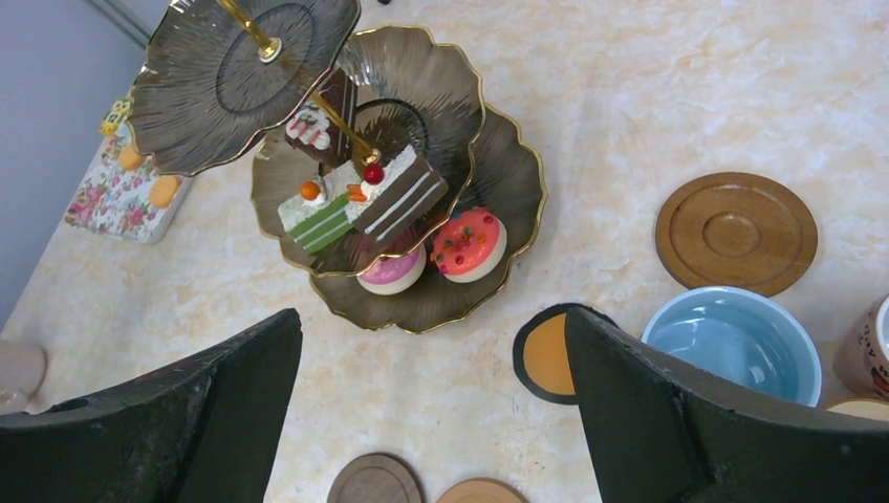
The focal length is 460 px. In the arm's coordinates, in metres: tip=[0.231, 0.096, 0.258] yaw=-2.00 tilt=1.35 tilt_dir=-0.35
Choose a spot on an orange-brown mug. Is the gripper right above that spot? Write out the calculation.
Orange-brown mug: at (862, 351)
Where the gripper would land: (543, 413)
Gap right in the image: about 0.190 m
Gap up in the image: about 0.017 m
Image right, in the arm's axes = (cos(yaw), sin(yaw)) = (cos(-2.00), sin(-2.00)) = (-0.416, -0.909)
Image up, in the arm's axes = (-sin(yaw), cos(yaw)) = (0.909, -0.416)
Move = gap right * image right + gap up * image up = 0.190 * (-0.416, -0.909) + 0.017 * (0.909, -0.416) = (-0.064, -0.180) m
Goal = tip + move = (0.231, 0.096) + (-0.064, -0.180) = (0.167, -0.084) m
Distance to move = sqrt((-0.064)^2 + (-0.180)^2) = 0.191 m
Lined up (within 0.02 m)? 0.191 >= 0.02, so no
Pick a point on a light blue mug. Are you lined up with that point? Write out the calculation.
Light blue mug: at (720, 327)
Where the gripper would land: (543, 413)
Gap right in the image: about 0.135 m
Gap up in the image: about 0.051 m
Image right, in the arm's axes = (cos(yaw), sin(yaw)) = (cos(-2.00), sin(-2.00)) = (-0.416, -0.909)
Image up, in the arm's axes = (-sin(yaw), cos(yaw)) = (0.909, -0.416)
Move = gap right * image right + gap up * image up = 0.135 * (-0.416, -0.909) + 0.051 * (0.909, -0.416) = (-0.010, -0.144) m
Goal = tip + move = (0.231, 0.096) + (-0.010, -0.144) = (0.221, -0.048) m
Distance to move = sqrt((-0.010)^2 + (-0.144)^2) = 0.144 m
Lined up (within 0.02 m)? 0.144 >= 0.02, so no
